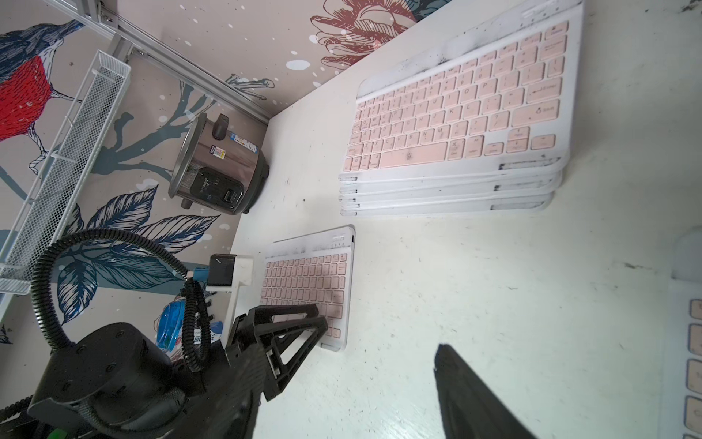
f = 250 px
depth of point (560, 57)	19.0cm
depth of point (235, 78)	66.4cm
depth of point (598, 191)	17.8cm
